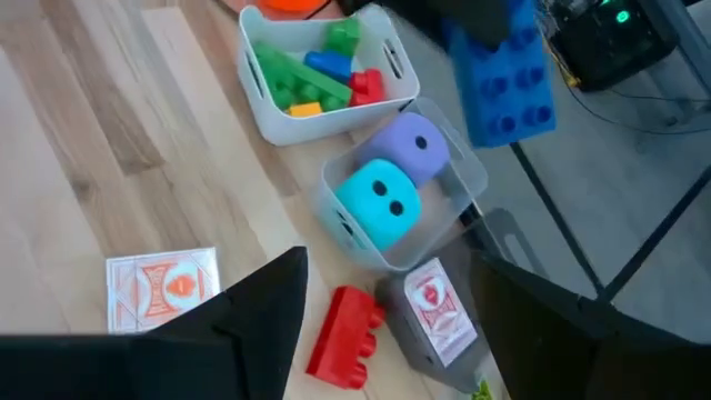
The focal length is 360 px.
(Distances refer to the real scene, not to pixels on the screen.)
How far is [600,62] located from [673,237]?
4.211 ft

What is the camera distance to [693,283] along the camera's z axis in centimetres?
234.3

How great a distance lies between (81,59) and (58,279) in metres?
0.226

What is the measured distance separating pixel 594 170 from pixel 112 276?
265.2cm

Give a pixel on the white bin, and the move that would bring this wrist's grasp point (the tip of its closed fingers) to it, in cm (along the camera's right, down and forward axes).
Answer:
(382, 50), offset (2.6, -22.0, 37.1)

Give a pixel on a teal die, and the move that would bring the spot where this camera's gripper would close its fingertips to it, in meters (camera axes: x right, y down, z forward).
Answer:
(378, 200), offset (0.013, -0.020, 0.261)

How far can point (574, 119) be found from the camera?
2377mm

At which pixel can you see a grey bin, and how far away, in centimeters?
[417,332], 39.1 centimeters

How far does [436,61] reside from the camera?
198.4 cm

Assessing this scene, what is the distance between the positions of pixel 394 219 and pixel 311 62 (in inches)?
9.36

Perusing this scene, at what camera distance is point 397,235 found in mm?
372

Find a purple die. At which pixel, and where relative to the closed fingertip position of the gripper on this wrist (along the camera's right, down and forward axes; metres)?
(417, 145), offset (0.062, -0.086, 0.318)

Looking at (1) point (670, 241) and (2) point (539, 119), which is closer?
(2) point (539, 119)

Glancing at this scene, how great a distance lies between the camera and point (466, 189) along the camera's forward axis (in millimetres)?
468

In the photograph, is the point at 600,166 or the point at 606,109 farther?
the point at 606,109

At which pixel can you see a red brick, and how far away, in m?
(346, 332), 0.370 m

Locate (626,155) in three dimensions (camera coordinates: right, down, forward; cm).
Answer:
(189.9, -32.8, 250.4)

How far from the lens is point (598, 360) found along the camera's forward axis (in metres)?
0.057

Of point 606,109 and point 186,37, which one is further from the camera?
point 606,109

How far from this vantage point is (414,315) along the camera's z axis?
1.296 feet

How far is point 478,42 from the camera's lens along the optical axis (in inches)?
5.64

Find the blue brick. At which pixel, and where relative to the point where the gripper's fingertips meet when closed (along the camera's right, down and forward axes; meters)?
[506,72], offset (0.051, -0.071, 0.038)

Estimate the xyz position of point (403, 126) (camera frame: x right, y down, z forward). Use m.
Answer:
(0.056, -0.087, 0.416)
